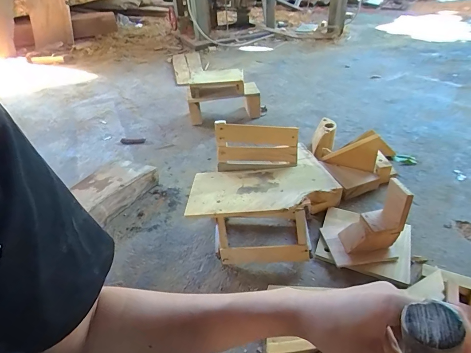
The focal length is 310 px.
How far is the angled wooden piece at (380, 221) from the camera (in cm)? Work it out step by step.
Opposite edges: (408, 190), (348, 253)
Actual span: about 20.6 cm
Apparent span = sqrt((408 - 348)^2 + (253 - 190)^2) = 87 px
Depth = focal length * actual span / apparent span = 310 * 20.6 / 87 = 73.4 cm
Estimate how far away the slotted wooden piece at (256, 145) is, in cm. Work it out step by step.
Opposite edges: (216, 145), (297, 146)
Actual span: about 20.6 cm
Apparent span = sqrt((297 - 216)^2 + (146 - 145)^2) = 81 px
Depth = focal length * actual span / apparent span = 310 * 20.6 / 81 = 78.8 cm
